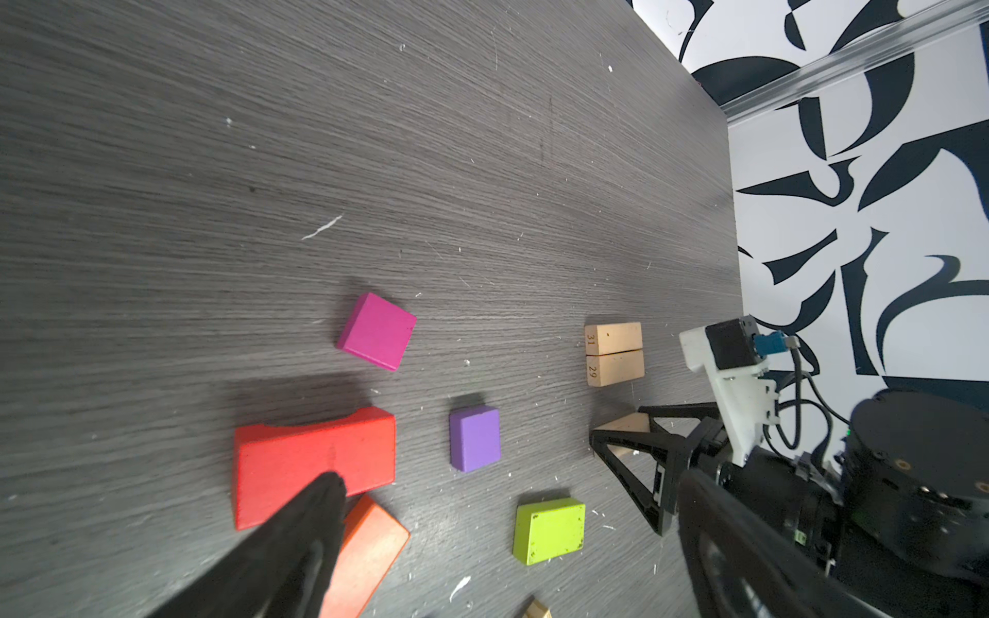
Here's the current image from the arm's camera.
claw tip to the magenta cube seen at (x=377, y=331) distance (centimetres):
11
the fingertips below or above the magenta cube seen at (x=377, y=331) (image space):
below
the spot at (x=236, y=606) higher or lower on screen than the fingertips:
lower
